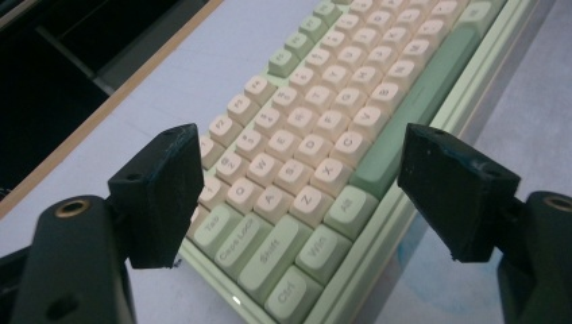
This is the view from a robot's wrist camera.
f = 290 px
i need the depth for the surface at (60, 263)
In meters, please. Approximately 0.052 metres
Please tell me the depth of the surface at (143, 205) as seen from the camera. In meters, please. Approximately 0.070 metres
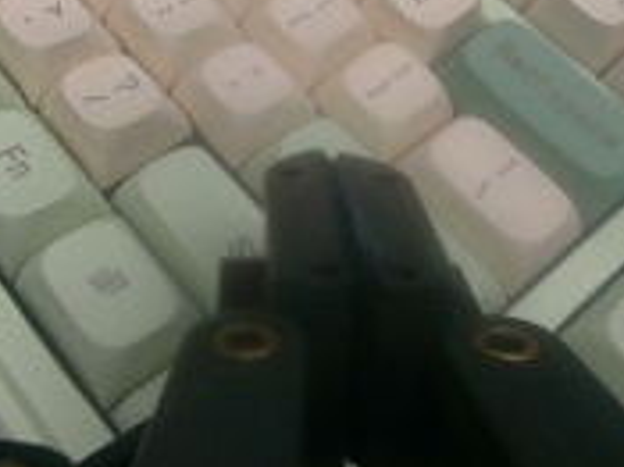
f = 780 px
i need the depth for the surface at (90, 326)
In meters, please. Approximately 0.099 metres
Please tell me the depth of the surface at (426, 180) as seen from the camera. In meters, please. Approximately 0.121 metres
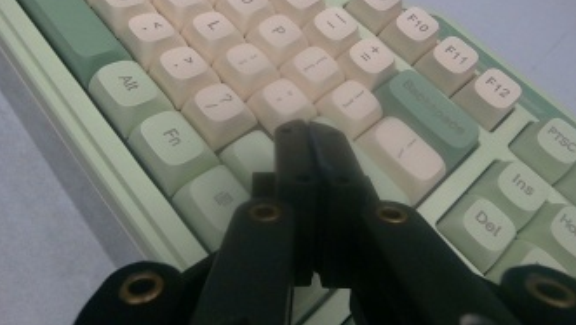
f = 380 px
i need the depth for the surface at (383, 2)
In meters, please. Approximately 0.148 metres
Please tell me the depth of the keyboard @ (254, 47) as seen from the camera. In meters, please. Approximately 0.129 metres
